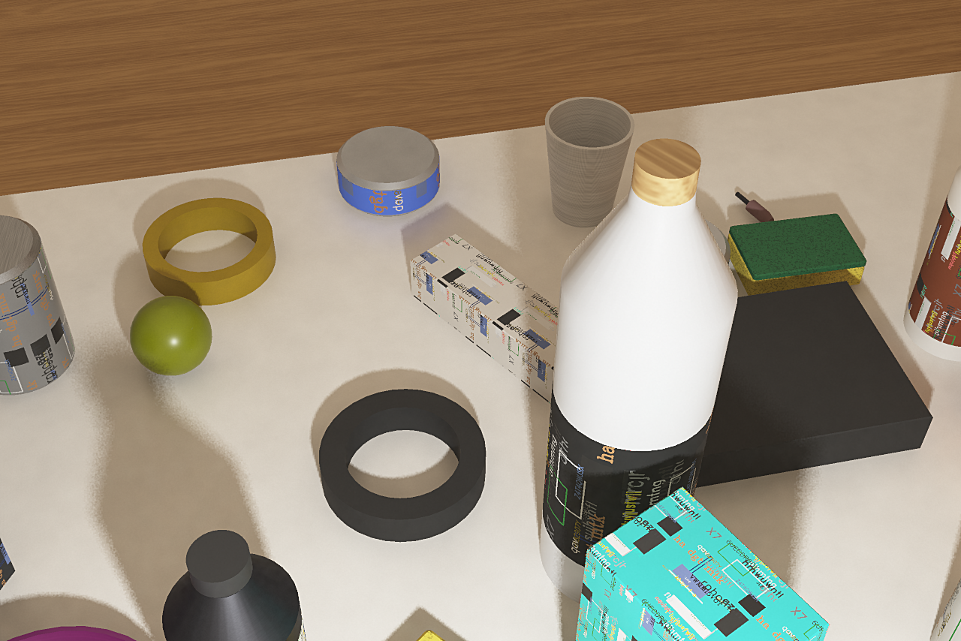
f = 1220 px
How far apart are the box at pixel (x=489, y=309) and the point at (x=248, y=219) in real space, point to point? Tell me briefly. Roughly 223mm in a straight line.
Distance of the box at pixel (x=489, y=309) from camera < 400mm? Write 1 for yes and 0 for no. 0
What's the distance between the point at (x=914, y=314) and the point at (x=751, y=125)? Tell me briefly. Estimated: 273mm.
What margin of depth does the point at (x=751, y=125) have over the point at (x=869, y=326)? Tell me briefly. Around 227mm, I think.
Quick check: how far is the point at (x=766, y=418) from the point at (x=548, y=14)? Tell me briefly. I get 1715mm.
